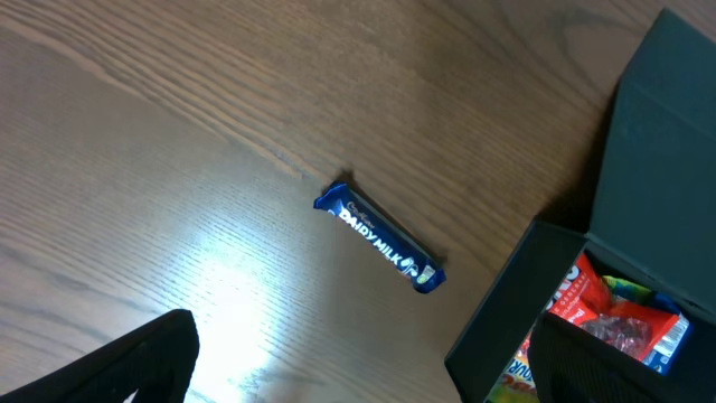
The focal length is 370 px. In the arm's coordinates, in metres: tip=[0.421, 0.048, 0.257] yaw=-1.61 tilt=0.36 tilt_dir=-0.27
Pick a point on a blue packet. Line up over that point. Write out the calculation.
Blue packet: pixel (341, 202)
Spot straight below the gripper: (336, 210)
Offset right in the picture ≈ 0.005 m
Offset up in the picture ≈ 0.007 m
Picture right, in the arm's axes = (cos(yaw), sin(yaw)) = (cos(-1.61), sin(-1.61)) = (-0.039, -0.999)
Picture up, in the arm's axes = (-sin(yaw), cos(yaw)) = (0.999, -0.039)
Move = offset right × picture right + offset up × picture up = 0.005 × (-0.039, -0.999) + 0.007 × (0.999, -0.039) = (0.007, -0.005) m
New position = tip + move = (0.421, 0.048) + (0.007, -0.005) = (0.428, 0.043) m
Length of the move = √(0.007² + (-0.005)²) = 0.009 m
Already lined up (within 0.02 m)? 0.009 < 0.02, so yes
